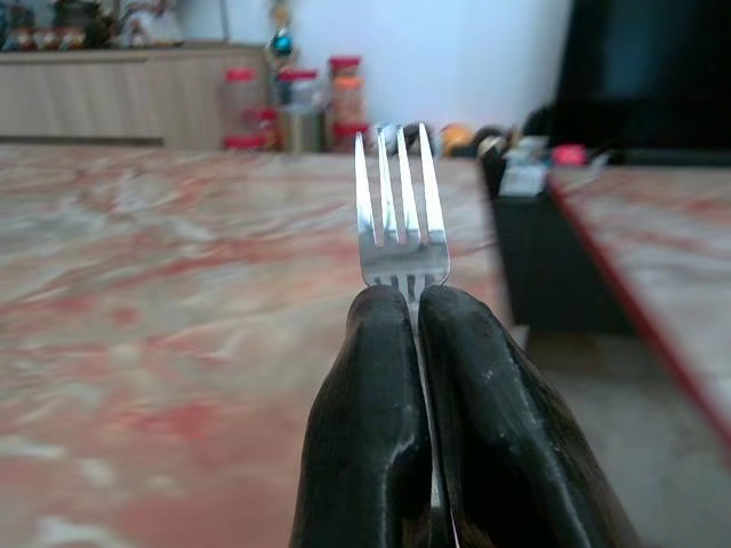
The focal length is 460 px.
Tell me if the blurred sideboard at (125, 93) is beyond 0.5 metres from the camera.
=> yes
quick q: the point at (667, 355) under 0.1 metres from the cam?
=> no
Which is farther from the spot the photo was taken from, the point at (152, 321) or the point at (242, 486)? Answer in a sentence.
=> Between the point at (152, 321) and the point at (242, 486), the more distant from the lens is the point at (152, 321).
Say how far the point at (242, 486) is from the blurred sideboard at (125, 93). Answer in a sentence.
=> distance from the point at (242, 486) to the blurred sideboard at (125, 93) is roughly 0.98 metres
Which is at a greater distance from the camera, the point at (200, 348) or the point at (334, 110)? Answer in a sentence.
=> As for the point at (200, 348) and the point at (334, 110), the farther away is the point at (334, 110).
